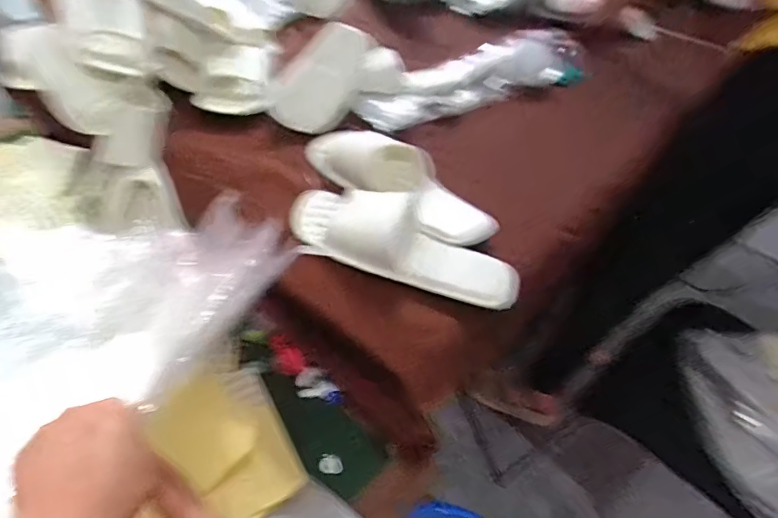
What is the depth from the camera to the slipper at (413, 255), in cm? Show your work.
Opposite edges: (292, 206), (518, 276)
True size parallel to the image plane ≈ 26.9 cm
Size in the image = √((518 − 292)² + (276 − 206)²) = 237 px
Focal length ≈ 470 px
Distance = focal length × true size / size in the image = 470 × 26.9 / 237 = 53.3 cm
